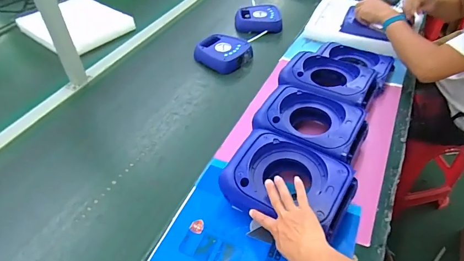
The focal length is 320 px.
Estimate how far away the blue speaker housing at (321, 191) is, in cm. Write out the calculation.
Edges: (229, 161), (345, 208)
Actual size ≈ 24.6 cm
Size in pixels = √((345 - 229)² + (208 - 161)²) = 125 px
Depth = focal length × actual size / size in pixels = 320 × 24.6 / 125 = 63.0 cm
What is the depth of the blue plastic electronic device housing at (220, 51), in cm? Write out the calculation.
Edges: (194, 48), (251, 59)
Actual size ≈ 18.7 cm
Size in pixels = √((251 - 194)² + (59 - 48)²) = 58 px
Depth = focal length × actual size / size in pixels = 320 × 18.7 / 58 = 103.2 cm
